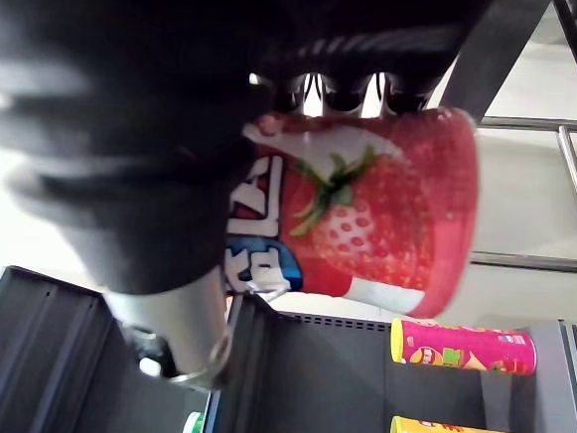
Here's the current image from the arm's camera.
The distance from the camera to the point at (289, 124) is 98 mm.
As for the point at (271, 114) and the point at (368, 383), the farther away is the point at (368, 383).
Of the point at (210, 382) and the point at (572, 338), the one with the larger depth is the point at (572, 338).
